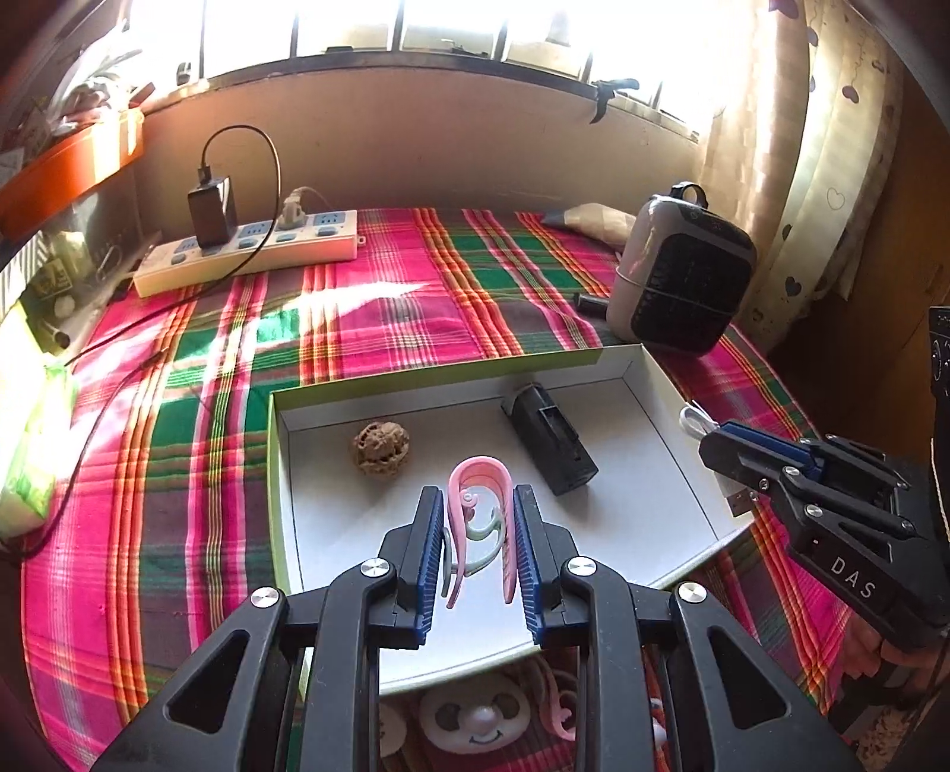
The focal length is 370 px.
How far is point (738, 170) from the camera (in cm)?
34.8
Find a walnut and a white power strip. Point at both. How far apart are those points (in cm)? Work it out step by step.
Walnut: pixel (380, 449), depth ~ 16.9 cm
White power strip: pixel (328, 237), depth ~ 30.0 cm
Difference in the image plane ~ 20.2 cm
Depth difference = 30.0 - 16.9 = 13.1 cm
Straight-line distance = sqrt(difference in the image plane**2 + depth difference**2) = sqrt(20.2**2 + 13.1**2) = 24.1 cm
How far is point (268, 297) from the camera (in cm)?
27.0
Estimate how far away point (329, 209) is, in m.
0.438
